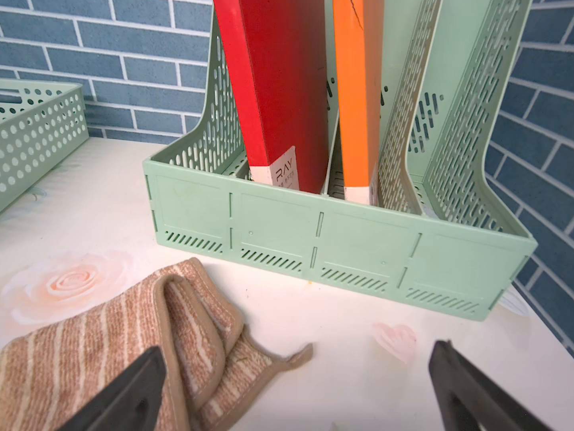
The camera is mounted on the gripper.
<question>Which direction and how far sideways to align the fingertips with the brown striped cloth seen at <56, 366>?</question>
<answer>For the brown striped cloth seen at <56, 366>: 14.6 centimetres left.</answer>
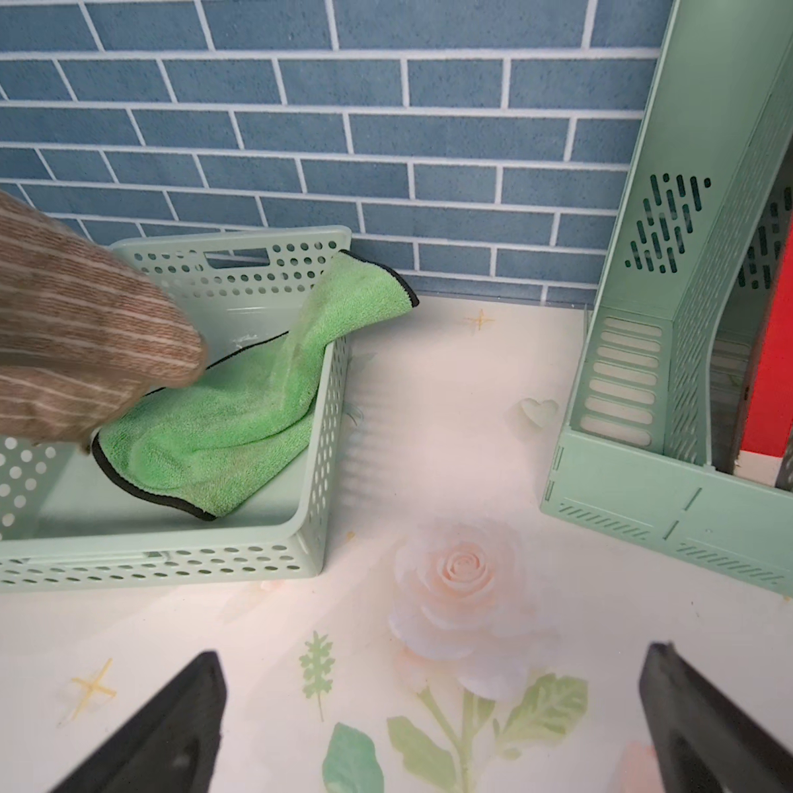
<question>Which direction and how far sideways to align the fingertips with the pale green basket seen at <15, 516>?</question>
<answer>For the pale green basket seen at <15, 516>: 30.6 centimetres left.</answer>
